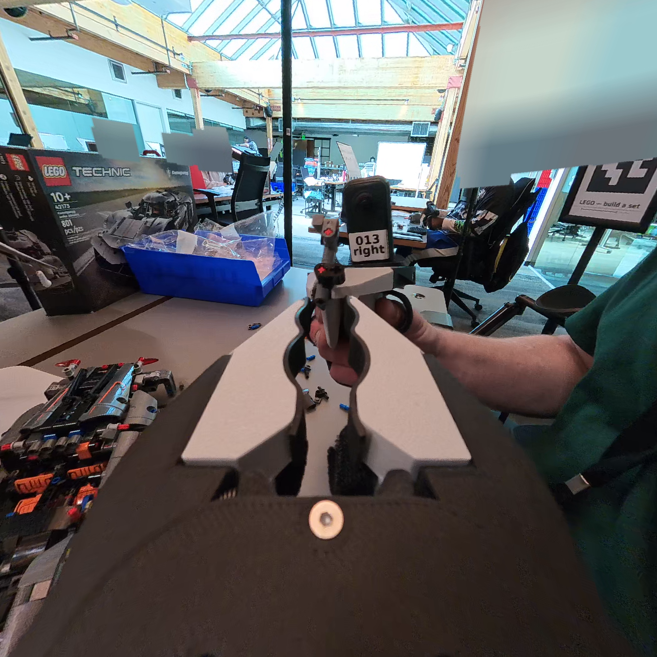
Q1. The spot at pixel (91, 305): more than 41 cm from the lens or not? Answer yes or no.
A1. Yes.

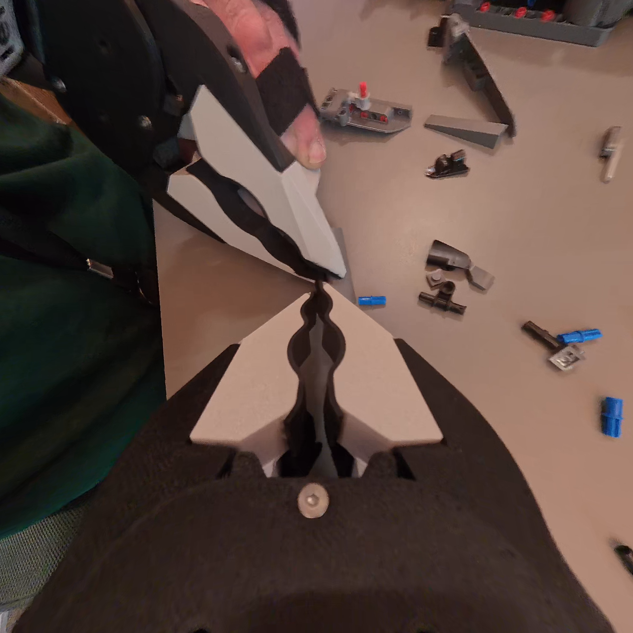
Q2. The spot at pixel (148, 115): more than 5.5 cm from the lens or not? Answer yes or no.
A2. Yes.

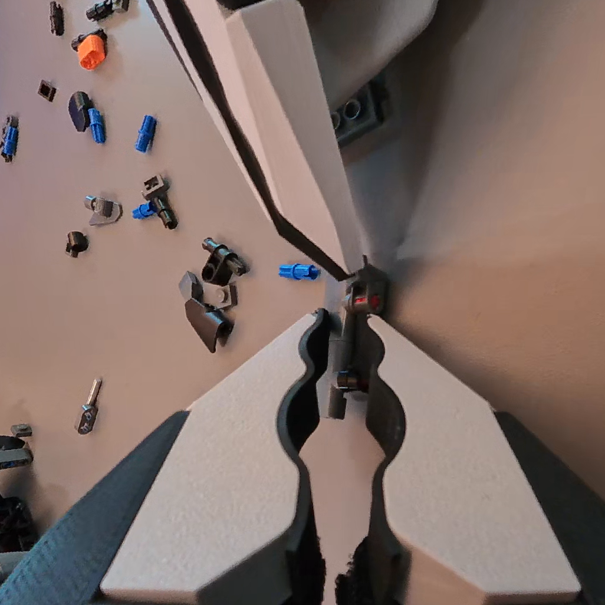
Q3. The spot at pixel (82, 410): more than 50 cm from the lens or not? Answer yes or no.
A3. No.

